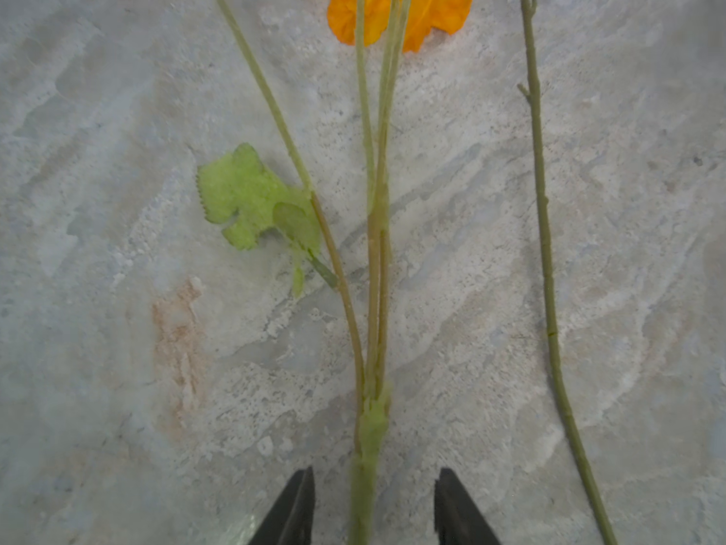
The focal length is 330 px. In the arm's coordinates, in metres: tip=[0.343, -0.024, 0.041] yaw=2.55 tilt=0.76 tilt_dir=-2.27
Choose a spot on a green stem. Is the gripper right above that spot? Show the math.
Green stem: at (528, 29)
Spot straight below the gripper: (362, 468)
Gap right in the image ≈ 0.095 m
Gap up in the image ≈ 0.213 m
Image right, in the arm's axes = (cos(yaw), sin(yaw)) = (cos(2.55), sin(2.55)) = (-0.830, 0.558)
Image up, in the arm's axes = (-sin(yaw), cos(yaw)) = (-0.558, -0.830)
Move = gap right × image right + gap up × image up = 0.095 × (-0.830, 0.558) + 0.213 × (-0.558, -0.830) = (-0.198, -0.124) m
Target = tip + move = (0.343, -0.024) + (-0.198, -0.124) = (0.145, -0.148) m
Distance to move = √((-0.198)² + (-0.124)²) = 0.234 m
Lined up (within 0.02 m)? 0.234 ≥ 0.02, so no
